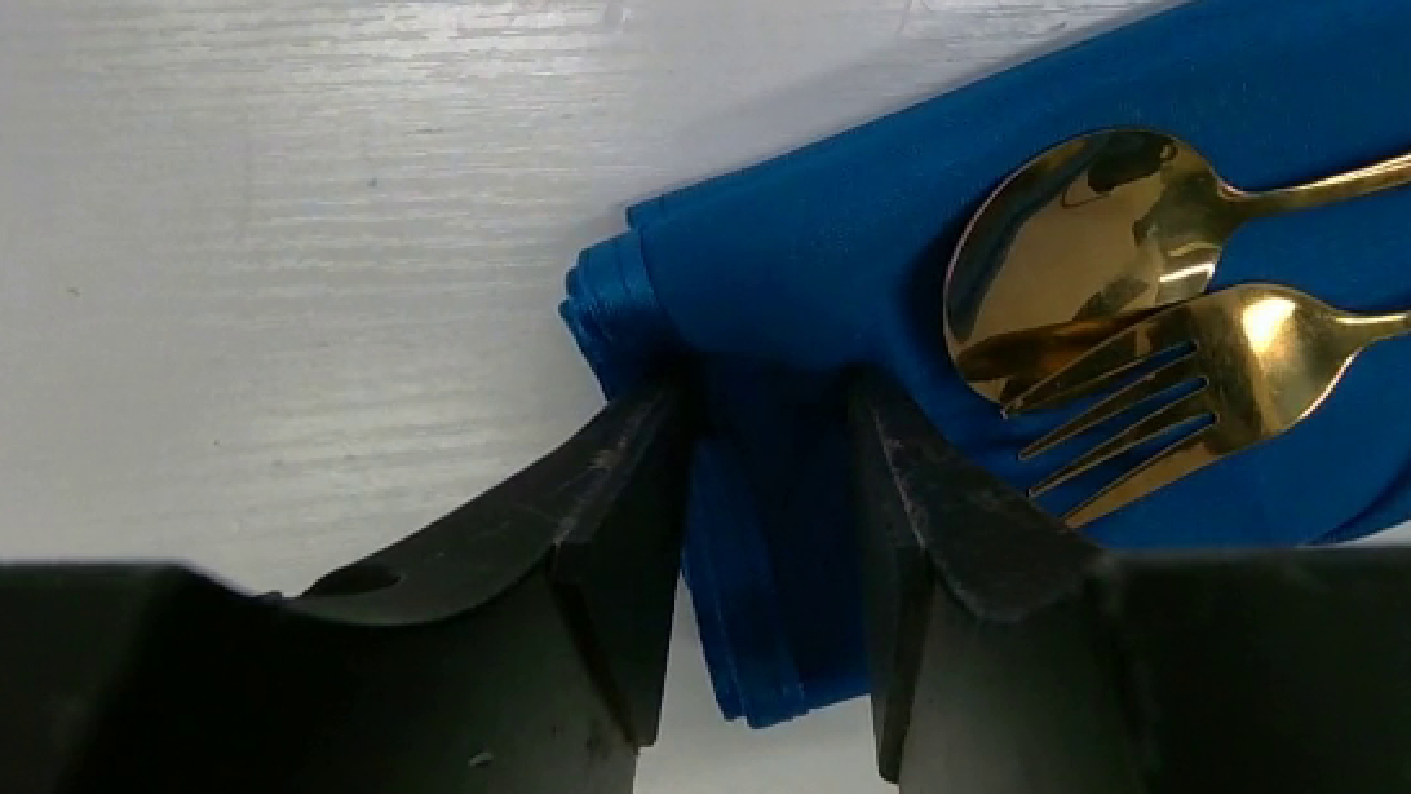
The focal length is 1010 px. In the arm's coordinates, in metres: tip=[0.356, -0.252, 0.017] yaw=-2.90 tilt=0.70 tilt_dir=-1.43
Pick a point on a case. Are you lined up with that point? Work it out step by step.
Case: pixel (799, 246)
Spot straight below the gripper: (766, 383)
Error right in the image ≈ 0.004 m
Error up in the image ≈ 0.022 m
Image right, in the arm's axes = (cos(yaw), sin(yaw)) = (cos(-2.90), sin(-2.90)) = (-0.971, -0.239)
Image up, in the arm's axes = (-sin(yaw), cos(yaw)) = (0.239, -0.971)
Move = error right × image right + error up × image up = 0.004 × (-0.971, -0.239) + 0.022 × (0.239, -0.971) = (0.001, -0.022) m
New position = tip + move = (0.356, -0.252) + (0.001, -0.022) = (0.357, -0.274) m
Length of the move = √(0.001² + (-0.022)²) = 0.022 m
Lined up (within 0.02 m)? 0.022 ≥ 0.02, so no
